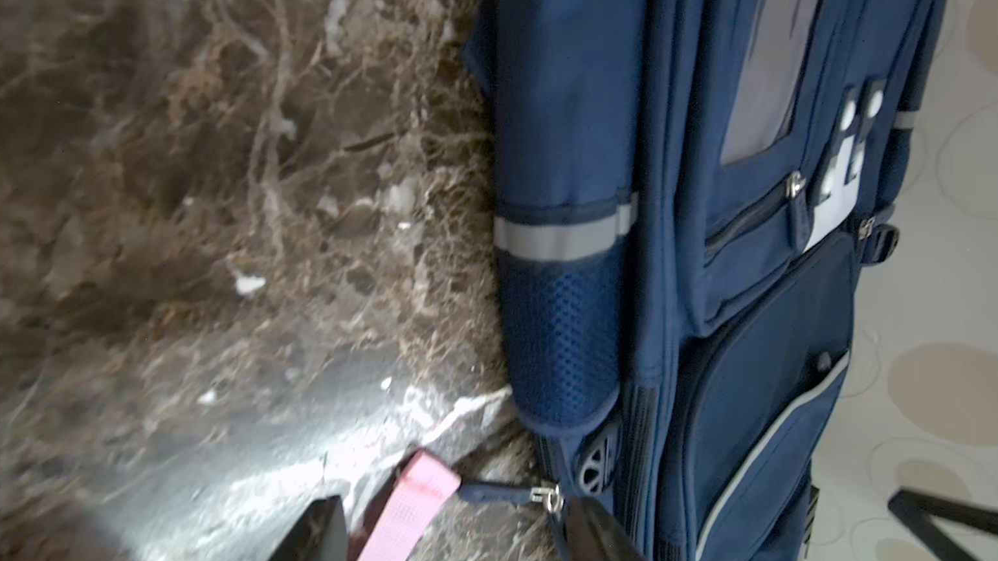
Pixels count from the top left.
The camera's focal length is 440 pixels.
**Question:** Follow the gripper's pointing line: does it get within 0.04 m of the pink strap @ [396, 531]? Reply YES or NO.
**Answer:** NO

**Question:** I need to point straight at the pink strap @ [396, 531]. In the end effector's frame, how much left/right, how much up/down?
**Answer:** 2.2 cm to the left and 6.8 cm down

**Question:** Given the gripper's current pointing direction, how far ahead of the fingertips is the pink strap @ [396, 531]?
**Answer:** 4.3 cm

